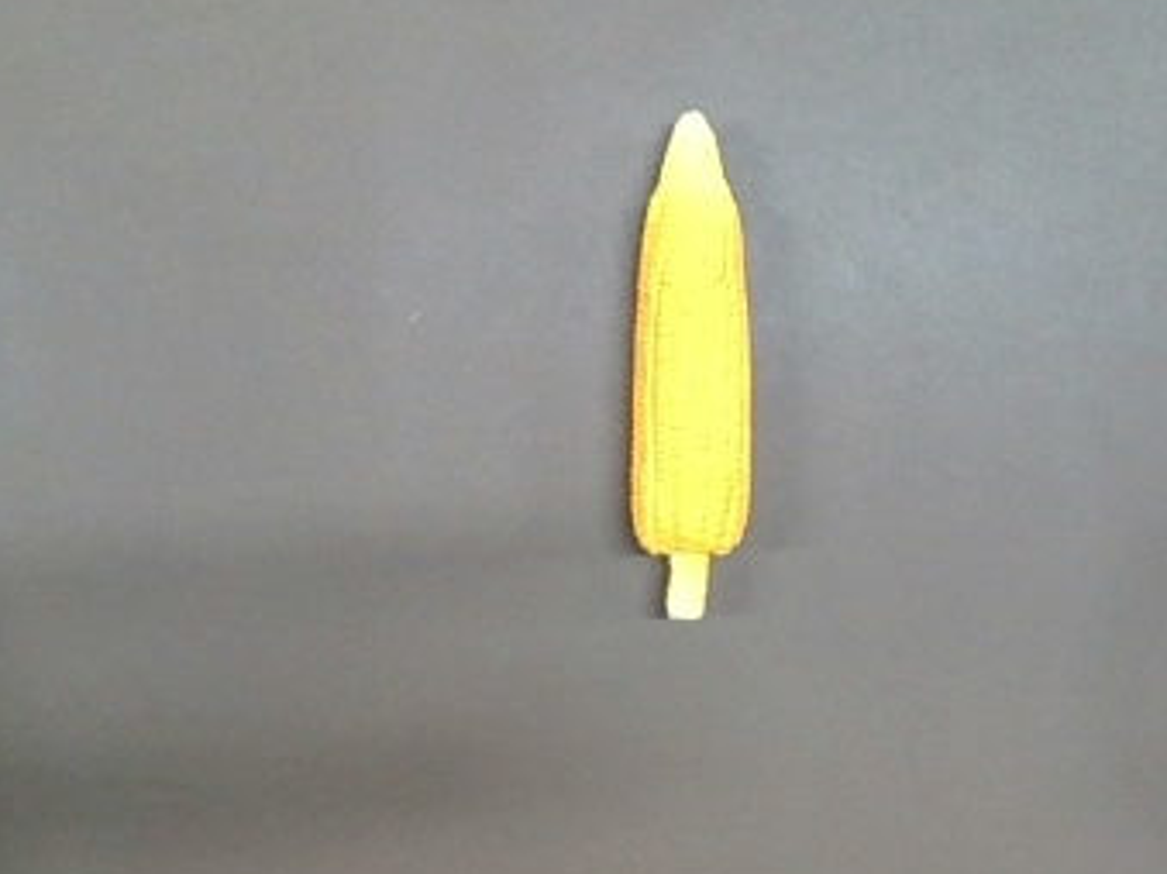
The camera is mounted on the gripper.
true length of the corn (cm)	21
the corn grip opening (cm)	5
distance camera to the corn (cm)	54
